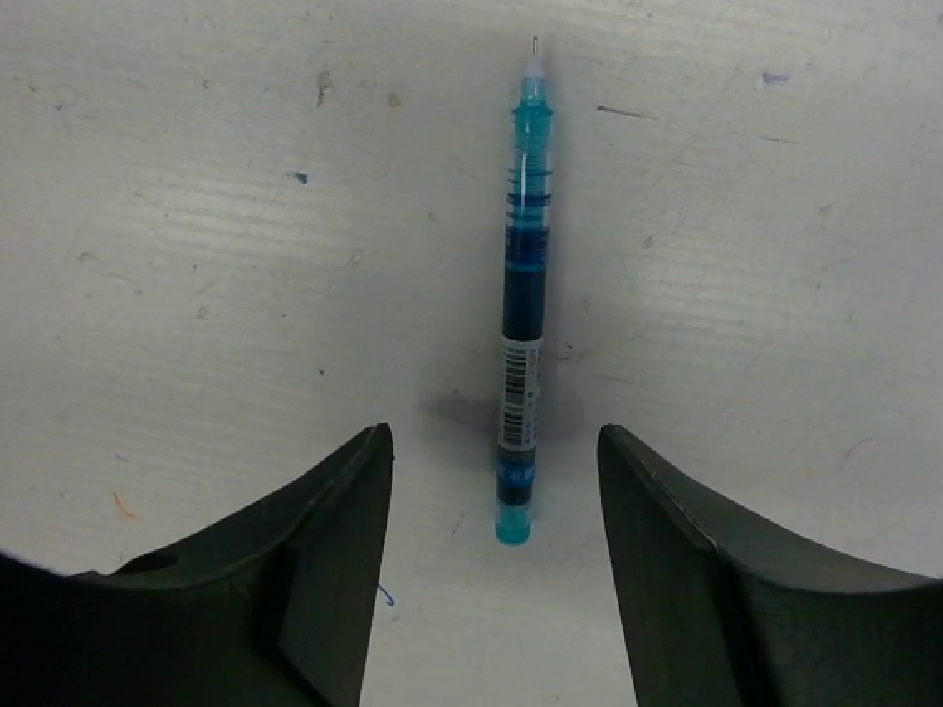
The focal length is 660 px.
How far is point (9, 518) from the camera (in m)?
0.184
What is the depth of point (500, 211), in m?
0.147
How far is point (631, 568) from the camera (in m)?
0.109
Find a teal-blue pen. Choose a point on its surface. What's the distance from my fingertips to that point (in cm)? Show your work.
Where the fingertips would meet: pixel (493, 407), depth ≈ 14.9 cm
Teal-blue pen: pixel (520, 337), depth ≈ 14.9 cm
Ahead = object depth - fingertip depth = 14.9 - 14.9 = 0.0 cm
Right of the fingertips ≈ 0.6 cm
Down from the fingertips ≈ -1.6 cm
Distance = √(ahead² + right² + down²) = √(0.0² + 0.6² + (-1.6)²) = 1.7 cm
